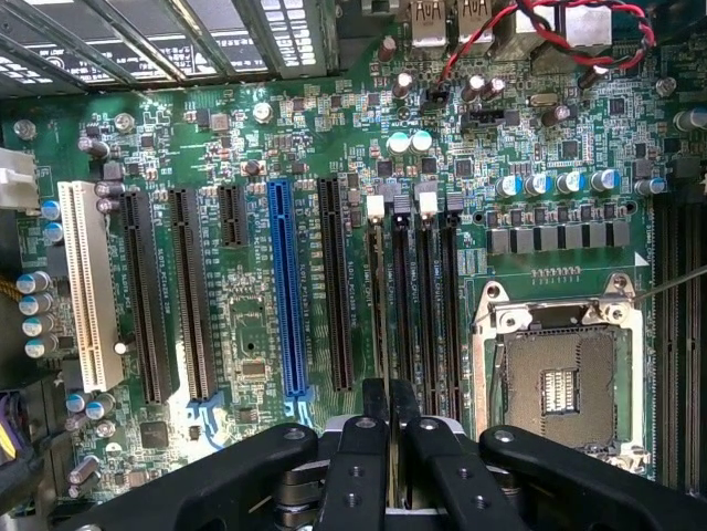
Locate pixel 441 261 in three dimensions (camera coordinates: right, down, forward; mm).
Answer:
(38, -4, 187)

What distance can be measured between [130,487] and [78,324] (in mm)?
81

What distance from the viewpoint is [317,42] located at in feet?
0.490

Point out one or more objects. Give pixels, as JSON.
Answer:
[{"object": "ram", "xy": [392, 466]}]

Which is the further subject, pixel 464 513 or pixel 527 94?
pixel 527 94

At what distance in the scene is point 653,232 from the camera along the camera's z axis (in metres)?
0.189

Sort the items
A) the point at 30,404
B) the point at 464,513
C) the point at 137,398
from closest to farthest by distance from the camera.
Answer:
the point at 464,513 < the point at 30,404 < the point at 137,398

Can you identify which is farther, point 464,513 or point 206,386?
point 206,386

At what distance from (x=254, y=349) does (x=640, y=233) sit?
17.7 cm

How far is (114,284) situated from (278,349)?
0.254ft

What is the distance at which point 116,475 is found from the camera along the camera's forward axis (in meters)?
0.196

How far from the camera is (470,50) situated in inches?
6.82

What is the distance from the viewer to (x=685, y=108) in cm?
18.5

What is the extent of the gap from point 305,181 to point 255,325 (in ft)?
0.218

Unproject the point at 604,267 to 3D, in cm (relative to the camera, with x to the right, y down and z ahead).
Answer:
(11.1, -0.2, 19.0)

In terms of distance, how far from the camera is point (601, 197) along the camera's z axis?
18.7 cm

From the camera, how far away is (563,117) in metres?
0.174

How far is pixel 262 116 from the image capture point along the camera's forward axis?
18.2 centimetres
